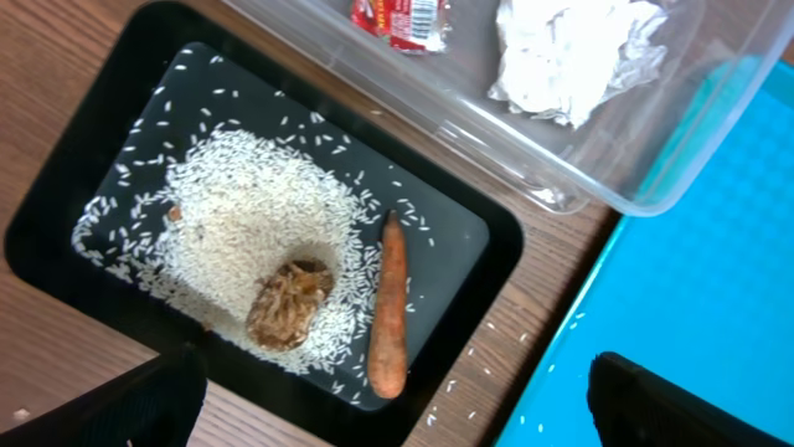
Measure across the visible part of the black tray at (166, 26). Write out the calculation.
Actual size ≈ 27.9 cm
Opposite edges: (70, 122), (456, 354)
Size in pixels = √((456 − 70)² + (354 − 122)²) = 450 px
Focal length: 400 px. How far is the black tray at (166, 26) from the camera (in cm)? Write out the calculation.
Distance = focal length × actual size / size in pixels = 400 × 27.9 / 450 = 24.8 cm
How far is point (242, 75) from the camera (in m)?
0.270
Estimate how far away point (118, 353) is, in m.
0.283
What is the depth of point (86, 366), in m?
0.281
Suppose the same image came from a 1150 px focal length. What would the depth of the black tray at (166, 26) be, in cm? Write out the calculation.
Distance = focal length × actual size / size in pixels = 1150 × 27.9 / 450 = 71.3 cm
